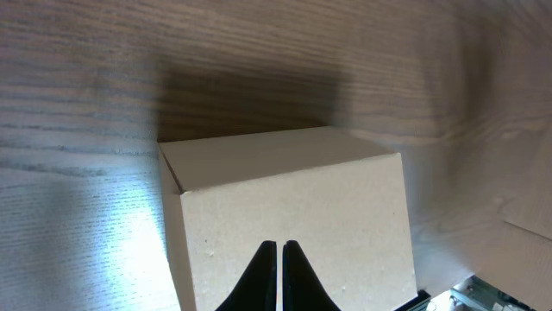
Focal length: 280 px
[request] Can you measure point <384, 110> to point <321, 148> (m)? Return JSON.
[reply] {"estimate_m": 0.170}
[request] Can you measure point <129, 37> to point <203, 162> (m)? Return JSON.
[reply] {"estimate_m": 0.107}
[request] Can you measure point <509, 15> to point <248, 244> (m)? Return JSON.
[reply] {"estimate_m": 0.547}
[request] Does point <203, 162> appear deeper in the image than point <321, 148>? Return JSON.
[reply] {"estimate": false}
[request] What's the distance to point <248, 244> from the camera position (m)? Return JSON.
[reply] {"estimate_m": 0.178}
